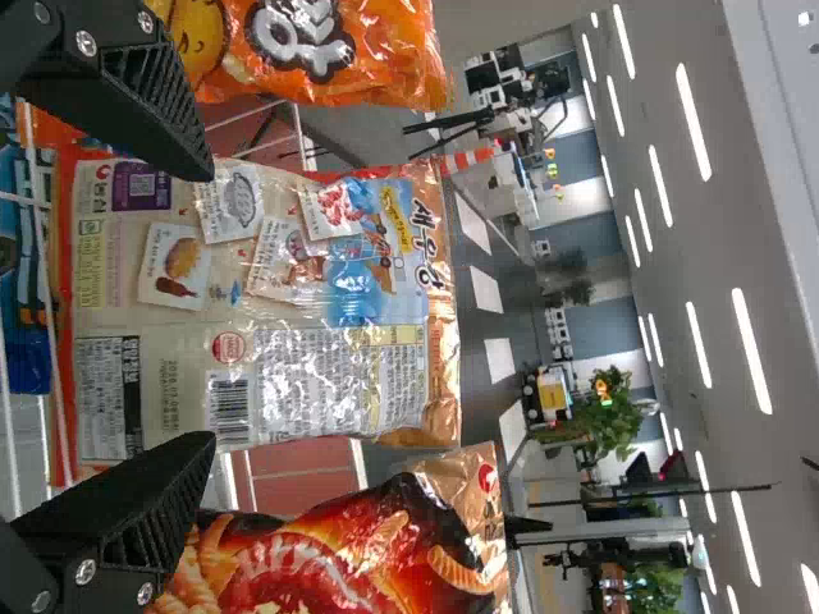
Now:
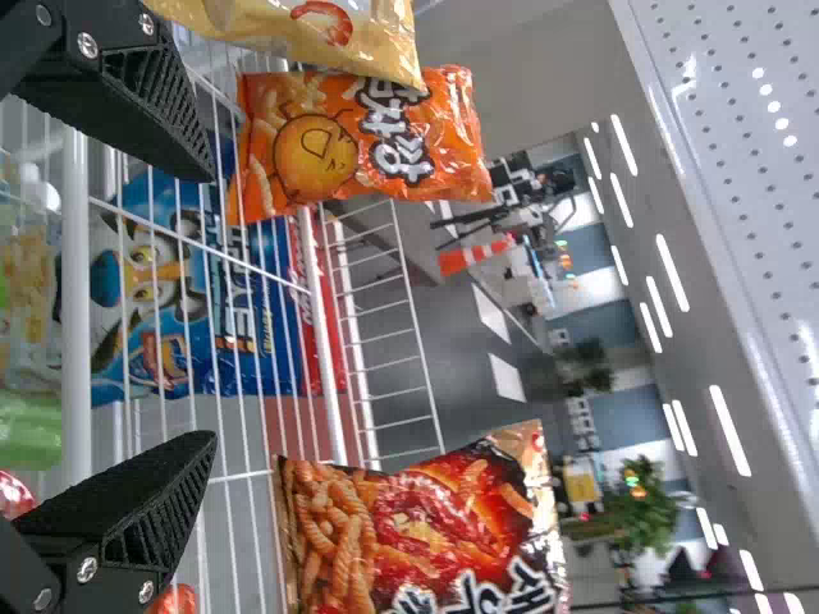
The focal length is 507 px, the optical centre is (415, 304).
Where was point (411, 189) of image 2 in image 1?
[319, 88]
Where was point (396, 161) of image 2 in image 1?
[290, 40]
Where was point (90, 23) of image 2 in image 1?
on the gripper
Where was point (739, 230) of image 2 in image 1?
out of view
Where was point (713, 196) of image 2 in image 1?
[791, 113]
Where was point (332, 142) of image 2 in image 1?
[181, 4]
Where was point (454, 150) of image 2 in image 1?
[387, 19]
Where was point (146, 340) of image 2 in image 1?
out of view
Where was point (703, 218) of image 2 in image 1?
[770, 150]
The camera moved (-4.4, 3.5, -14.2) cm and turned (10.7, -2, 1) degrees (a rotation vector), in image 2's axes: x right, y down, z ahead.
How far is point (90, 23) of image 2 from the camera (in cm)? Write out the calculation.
In image 1: it moves with the camera, so can't triangulate
Depth by eye ~ 9.7 cm
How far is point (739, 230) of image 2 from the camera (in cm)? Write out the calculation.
In image 1: out of view, so can't triangulate
Depth by eye ~ 37.3 cm
